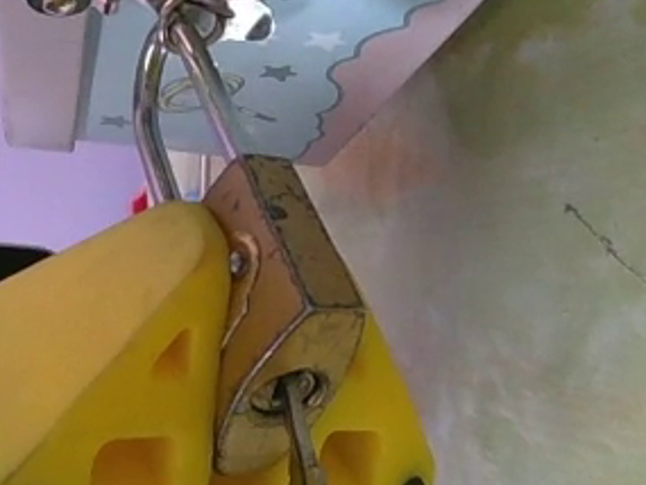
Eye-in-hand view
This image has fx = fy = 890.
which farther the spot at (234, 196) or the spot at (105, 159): the spot at (105, 159)
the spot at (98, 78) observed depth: 16.5 centimeters
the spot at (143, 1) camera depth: 13.7 centimeters
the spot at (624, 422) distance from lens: 15.0 centimeters
